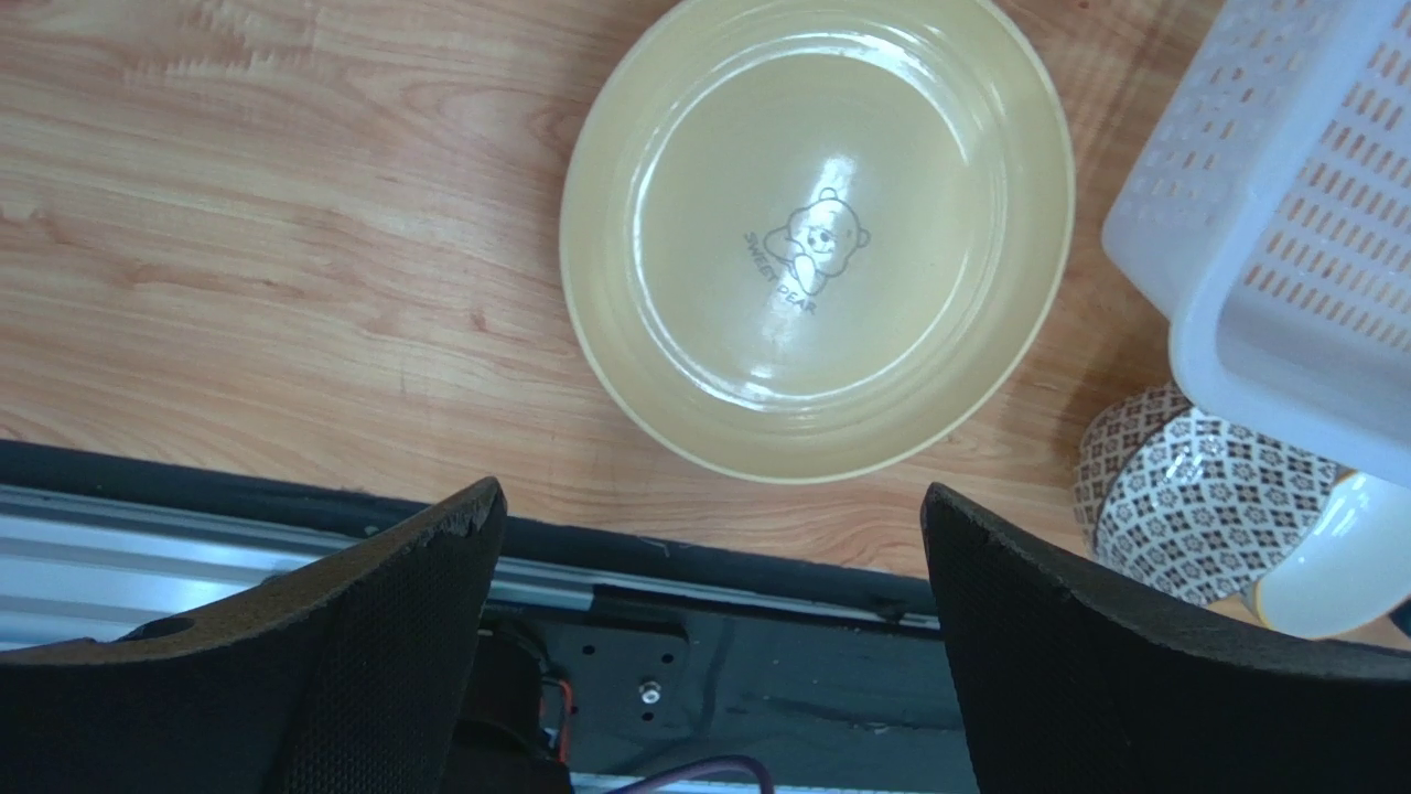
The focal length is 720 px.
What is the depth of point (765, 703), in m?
0.395
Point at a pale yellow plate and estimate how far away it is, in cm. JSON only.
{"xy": [816, 227], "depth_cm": 29.3}
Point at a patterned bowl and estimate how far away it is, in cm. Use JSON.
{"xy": [1197, 494], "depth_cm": 30.6}
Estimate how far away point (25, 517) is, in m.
0.286
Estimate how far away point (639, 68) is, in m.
0.247
